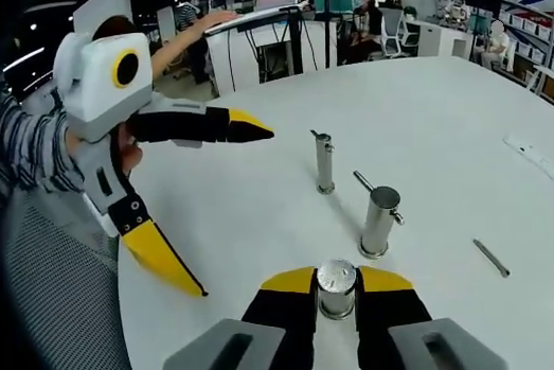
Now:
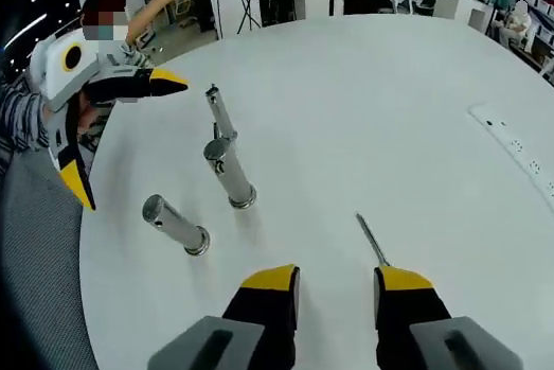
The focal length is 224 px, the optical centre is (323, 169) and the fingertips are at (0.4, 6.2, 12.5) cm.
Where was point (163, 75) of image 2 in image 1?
[245, 118]
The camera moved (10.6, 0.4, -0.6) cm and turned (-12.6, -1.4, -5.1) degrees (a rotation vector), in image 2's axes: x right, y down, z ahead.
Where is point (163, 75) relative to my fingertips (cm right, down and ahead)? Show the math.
Match in image 1: (245, 118)
Lens distortion: too large to triangulate
Depth ≈ 18.2 cm
Right of the camera ≈ -17.5 cm
Down from the camera ≈ -10.2 cm
Offset = (right, down, depth) − fingertips = (-17.5, -10.2, 18.2) − (0.4, 6.2, 12.5) = (-17.9, -16.4, 5.7) cm
Between the fingers? no
